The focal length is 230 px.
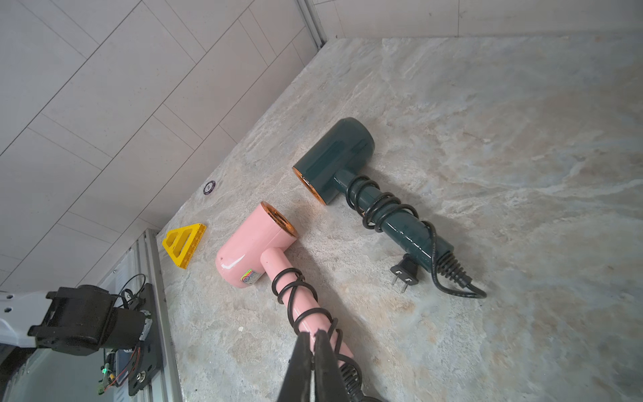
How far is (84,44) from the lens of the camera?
1.506 feet

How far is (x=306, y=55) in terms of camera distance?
70.7 cm

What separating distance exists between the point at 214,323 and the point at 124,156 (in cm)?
47.9

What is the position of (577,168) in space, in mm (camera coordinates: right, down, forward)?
(270, -43, 229)

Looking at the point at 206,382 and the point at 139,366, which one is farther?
the point at 139,366

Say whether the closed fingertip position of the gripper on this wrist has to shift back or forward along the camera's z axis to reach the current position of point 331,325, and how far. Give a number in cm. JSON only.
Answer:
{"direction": "forward", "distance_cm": 14.9}

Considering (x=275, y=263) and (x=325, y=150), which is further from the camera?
(x=325, y=150)

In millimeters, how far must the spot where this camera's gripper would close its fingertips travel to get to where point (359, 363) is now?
189

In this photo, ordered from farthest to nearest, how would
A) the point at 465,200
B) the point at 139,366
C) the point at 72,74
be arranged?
the point at 72,74 → the point at 139,366 → the point at 465,200

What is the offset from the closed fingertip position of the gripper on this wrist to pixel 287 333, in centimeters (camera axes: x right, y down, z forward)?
(-3.3, 10.0, 20.8)

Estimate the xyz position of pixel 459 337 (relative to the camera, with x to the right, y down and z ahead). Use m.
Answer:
(0.141, 0.110, 0.214)

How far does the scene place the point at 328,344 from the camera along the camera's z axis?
8.4cm

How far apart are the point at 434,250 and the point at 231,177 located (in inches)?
19.38

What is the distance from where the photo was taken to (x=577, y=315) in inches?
7.26

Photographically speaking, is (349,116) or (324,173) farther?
(349,116)

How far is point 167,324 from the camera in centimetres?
44.4

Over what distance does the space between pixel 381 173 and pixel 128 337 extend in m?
0.515

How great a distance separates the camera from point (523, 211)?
0.234 meters

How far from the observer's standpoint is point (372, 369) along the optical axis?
0.236 meters

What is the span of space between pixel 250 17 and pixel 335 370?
29.65 inches

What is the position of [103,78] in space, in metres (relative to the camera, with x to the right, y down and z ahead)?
(-0.455, -0.276, 0.494)

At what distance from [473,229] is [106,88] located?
0.739m

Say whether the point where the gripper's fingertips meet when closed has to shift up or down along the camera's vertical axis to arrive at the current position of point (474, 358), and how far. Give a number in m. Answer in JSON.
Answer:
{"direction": "down", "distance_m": 0.071}

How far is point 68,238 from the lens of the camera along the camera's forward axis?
58.1 centimetres

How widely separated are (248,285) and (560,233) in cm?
36.5

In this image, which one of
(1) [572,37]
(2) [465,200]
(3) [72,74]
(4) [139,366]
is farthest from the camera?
(3) [72,74]

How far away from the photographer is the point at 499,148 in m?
0.276
